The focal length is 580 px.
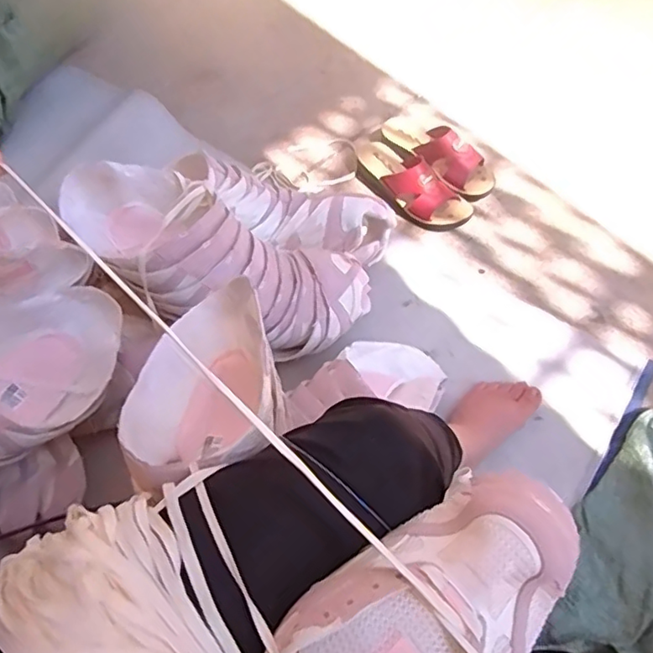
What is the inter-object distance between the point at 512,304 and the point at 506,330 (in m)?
0.05

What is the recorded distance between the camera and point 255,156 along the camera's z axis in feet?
3.51

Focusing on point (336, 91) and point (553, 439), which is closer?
point (553, 439)

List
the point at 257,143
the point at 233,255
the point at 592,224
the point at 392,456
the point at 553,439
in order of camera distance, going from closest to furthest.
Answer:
the point at 392,456, the point at 233,255, the point at 553,439, the point at 592,224, the point at 257,143

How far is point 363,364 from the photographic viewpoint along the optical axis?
2.575ft

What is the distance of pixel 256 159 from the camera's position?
1066 mm

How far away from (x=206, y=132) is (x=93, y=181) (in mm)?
460

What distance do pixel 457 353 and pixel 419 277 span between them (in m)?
0.14

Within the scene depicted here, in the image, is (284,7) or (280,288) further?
(284,7)

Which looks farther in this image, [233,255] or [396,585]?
[233,255]

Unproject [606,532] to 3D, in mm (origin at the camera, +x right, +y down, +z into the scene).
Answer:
(359, 265, 741)

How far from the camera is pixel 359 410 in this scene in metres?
0.43

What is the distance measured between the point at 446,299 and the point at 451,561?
607 mm

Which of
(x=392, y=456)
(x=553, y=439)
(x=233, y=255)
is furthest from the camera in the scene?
(x=553, y=439)

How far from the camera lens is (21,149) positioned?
1047 mm

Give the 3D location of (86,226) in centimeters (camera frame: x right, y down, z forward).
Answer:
(-30.5, -12.8, 73.5)

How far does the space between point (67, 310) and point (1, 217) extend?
135 millimetres

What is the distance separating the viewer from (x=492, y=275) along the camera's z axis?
0.94 m

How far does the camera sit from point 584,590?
2.292 ft

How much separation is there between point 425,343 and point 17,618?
2.177 ft

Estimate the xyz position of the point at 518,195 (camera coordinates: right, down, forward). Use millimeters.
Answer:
(336, -230, 1011)

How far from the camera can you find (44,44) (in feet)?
3.39

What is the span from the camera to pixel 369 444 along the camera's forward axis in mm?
403
